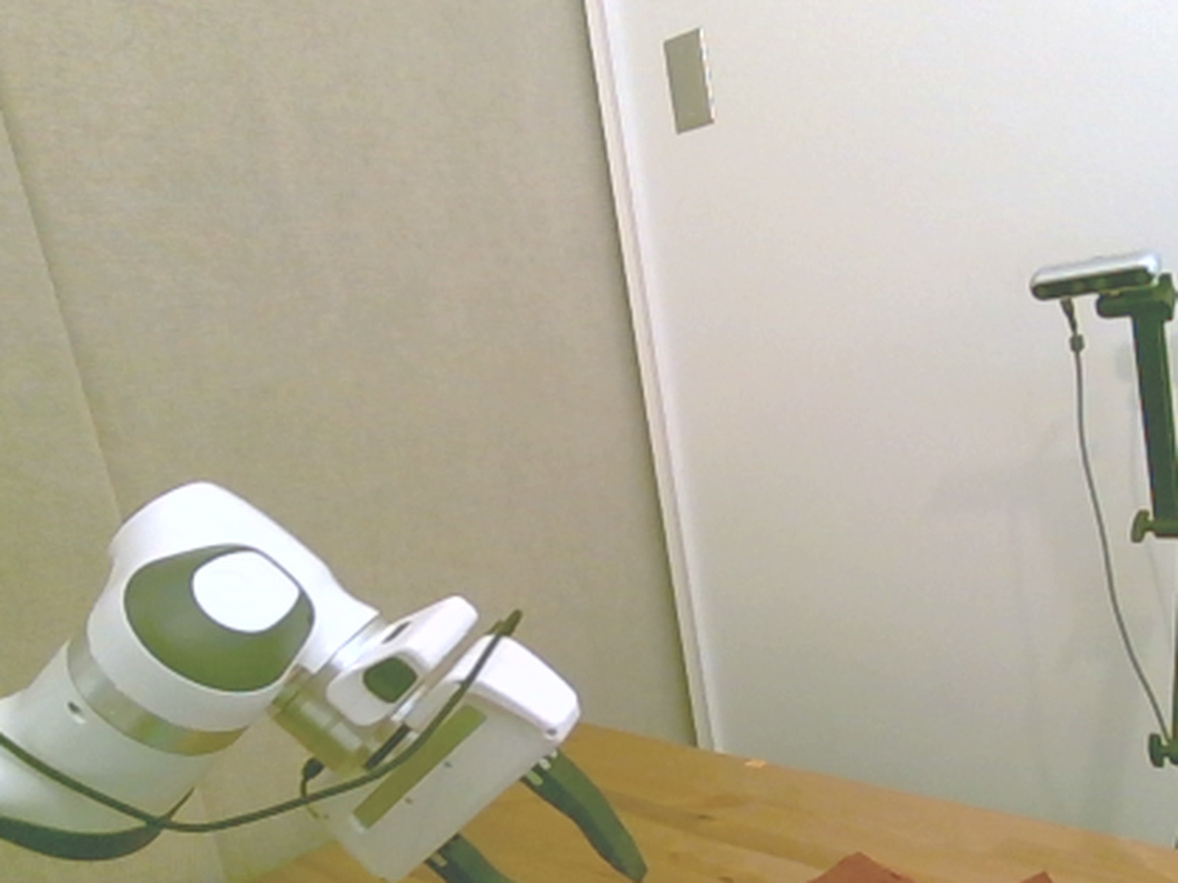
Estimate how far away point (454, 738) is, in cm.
64.8
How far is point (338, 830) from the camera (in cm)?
70.0
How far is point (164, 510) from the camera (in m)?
0.603
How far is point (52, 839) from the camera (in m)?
0.553
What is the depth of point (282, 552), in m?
0.633
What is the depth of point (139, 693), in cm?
52.5
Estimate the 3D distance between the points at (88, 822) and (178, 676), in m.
0.102
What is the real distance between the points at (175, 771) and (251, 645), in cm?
8.1
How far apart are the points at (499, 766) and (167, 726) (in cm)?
18.2
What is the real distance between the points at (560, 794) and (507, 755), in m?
0.042
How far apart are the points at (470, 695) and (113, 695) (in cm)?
17.9
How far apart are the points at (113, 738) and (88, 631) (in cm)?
5.3
